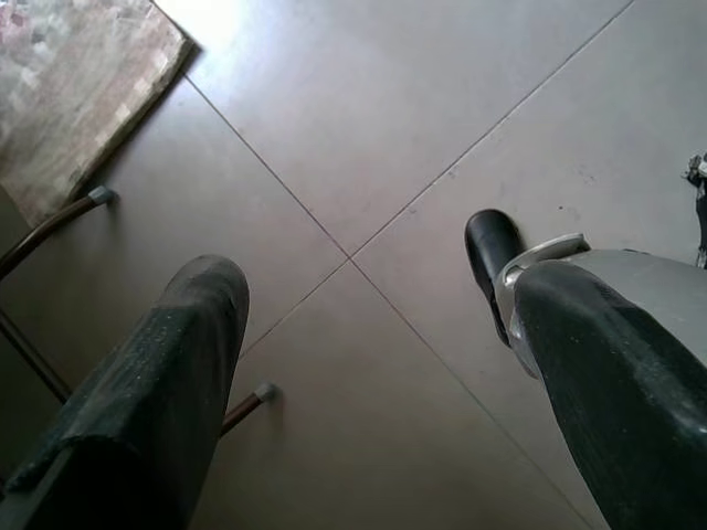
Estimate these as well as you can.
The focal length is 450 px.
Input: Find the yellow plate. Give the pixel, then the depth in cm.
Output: This image doesn't seem to have a yellow plate in it.
Input: Locate a tiled floor and estimate the distance from the camera (cm).
Output: (421, 123), 61 cm
